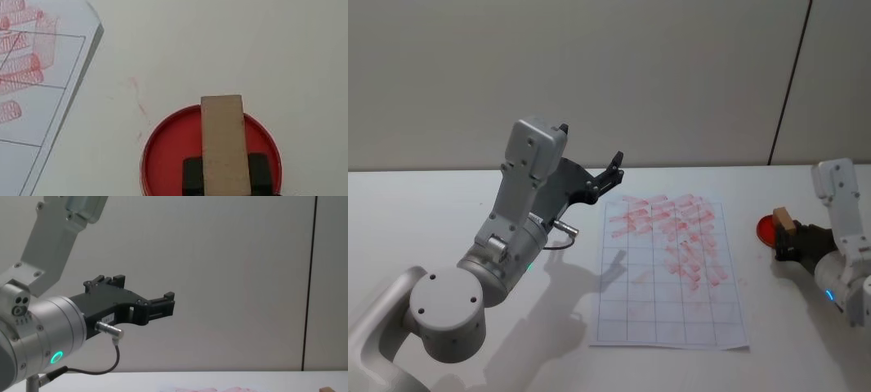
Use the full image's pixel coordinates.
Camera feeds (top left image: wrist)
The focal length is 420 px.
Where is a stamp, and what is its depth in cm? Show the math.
Position in the image: (226, 152)
Edge pixels: (203, 159), (247, 157)
Apparent size = sqrt((247 - 203)^2 + (159 - 157)^2) = 44 px
Real size: about 1.8 cm
Distance from the camera = focal length * real size / apparent size = 420 * 1.8 / 44 = 17.2 cm
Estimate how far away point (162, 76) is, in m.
0.231
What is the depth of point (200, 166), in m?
0.166
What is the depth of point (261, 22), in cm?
26.2
